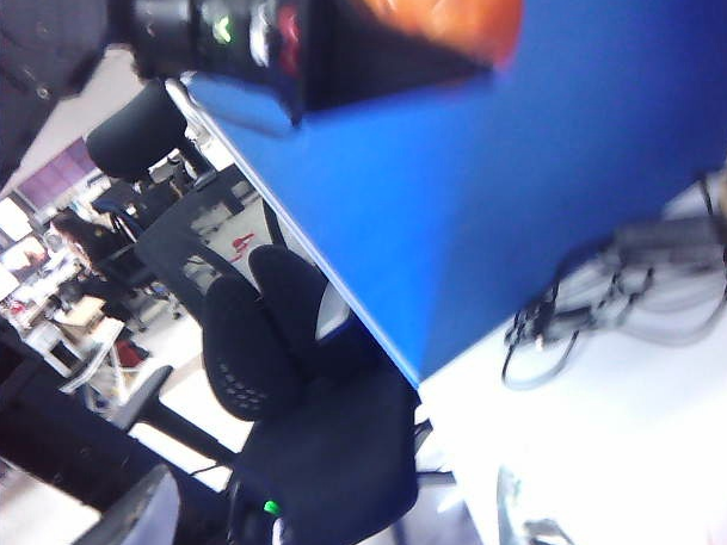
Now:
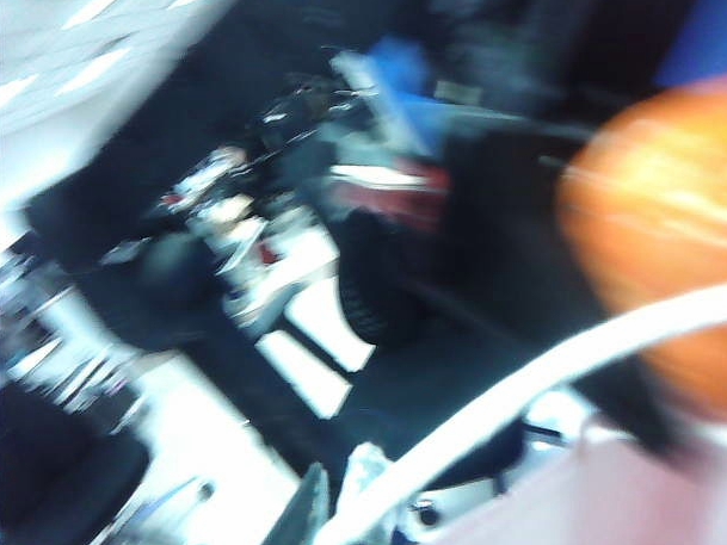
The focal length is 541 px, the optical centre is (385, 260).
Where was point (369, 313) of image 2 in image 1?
[247, 385]
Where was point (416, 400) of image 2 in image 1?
[306, 464]
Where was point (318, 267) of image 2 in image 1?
[190, 360]
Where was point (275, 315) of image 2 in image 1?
[142, 401]
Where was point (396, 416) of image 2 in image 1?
[289, 486]
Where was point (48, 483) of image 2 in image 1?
out of view
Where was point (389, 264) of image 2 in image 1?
[262, 331]
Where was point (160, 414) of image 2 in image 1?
out of view
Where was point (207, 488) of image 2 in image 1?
out of view
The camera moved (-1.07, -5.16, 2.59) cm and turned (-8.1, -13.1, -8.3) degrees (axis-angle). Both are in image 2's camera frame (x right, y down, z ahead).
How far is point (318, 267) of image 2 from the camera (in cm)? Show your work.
Match in image 1: (190, 360)
Lens distortion: small
With the camera's turn undone = (190, 360) rotated by (8.1, 13.1, 8.3) degrees = (317, 261)
Shift in y = 261 - 267 = -6 px, too small to triangulate
Depth: about 395.8 cm
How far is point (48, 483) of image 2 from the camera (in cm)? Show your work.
Match in image 1: out of view, so can't triangulate
Depth: about 179.7 cm
